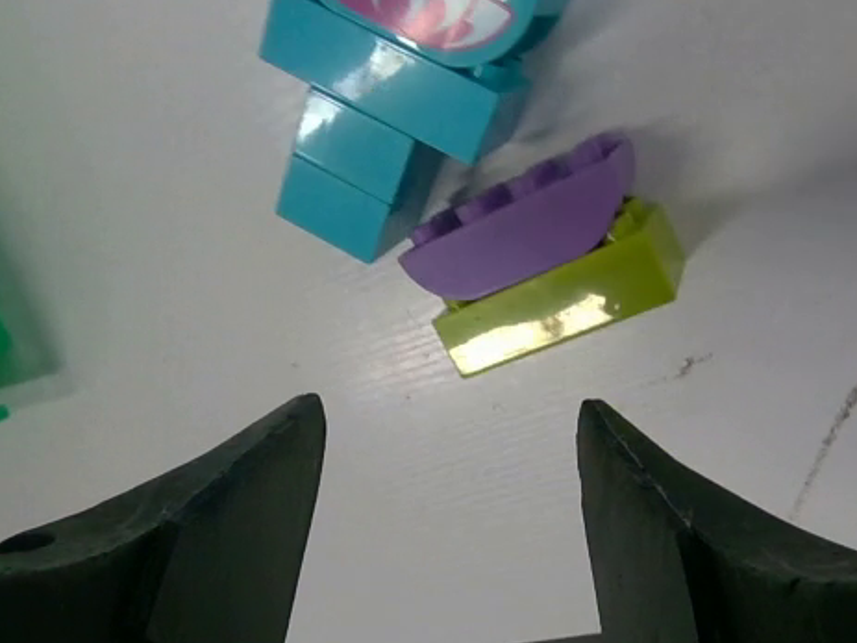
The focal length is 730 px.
Q: Rotate this image 180 degrees: would the purple brick at x=524, y=219 then appear lower than the cyan lego at x=404, y=25? Answer in JSON.
A: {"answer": "no"}
Q: For someone standing across from the camera and looking straight back at it, is the cyan lego at x=404, y=25 to the right or left of the yellow-green brick at x=571, y=302? Answer in JSON.
A: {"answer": "right"}
Q: In image coordinates where y increases downward, which object has the bigger y value: the purple brick at x=524, y=219 or the cyan lego at x=404, y=25? Answer in JSON.
A: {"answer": "the purple brick"}
